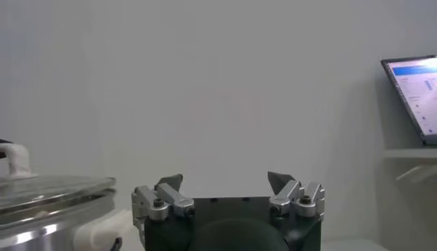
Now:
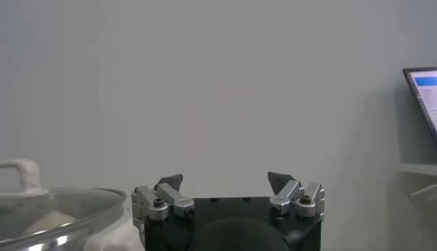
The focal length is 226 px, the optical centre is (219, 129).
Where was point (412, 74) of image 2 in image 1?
[389, 65]
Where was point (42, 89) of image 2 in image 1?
[26, 93]
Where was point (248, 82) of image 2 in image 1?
[234, 78]
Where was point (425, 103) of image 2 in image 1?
[403, 91]
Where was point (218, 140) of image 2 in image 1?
[208, 136]
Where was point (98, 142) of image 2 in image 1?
[86, 145]
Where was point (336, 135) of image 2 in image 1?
[323, 126]
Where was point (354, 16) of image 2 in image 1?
[332, 11]
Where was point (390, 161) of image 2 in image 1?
[375, 148]
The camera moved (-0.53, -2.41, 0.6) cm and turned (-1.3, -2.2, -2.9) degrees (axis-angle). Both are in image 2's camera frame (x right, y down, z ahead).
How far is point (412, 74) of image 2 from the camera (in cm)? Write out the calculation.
Match in image 1: (389, 65)
Lens distortion: small
With the camera's turn undone = (389, 65) rotated by (1.3, 2.2, 2.9) degrees = (407, 67)
Disparity in y = 67 - 74 = -7 px, too small to triangulate
Depth by eye: about 57.5 cm
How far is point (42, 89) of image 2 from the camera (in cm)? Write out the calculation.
Match in image 1: (26, 93)
Lens distortion: small
With the camera's turn undone = (26, 93) rotated by (1.3, 2.2, 2.9) degrees = (42, 80)
Disparity in y = 80 - 89 = -9 px, too small to triangulate
Depth by eye: about 58.9 cm
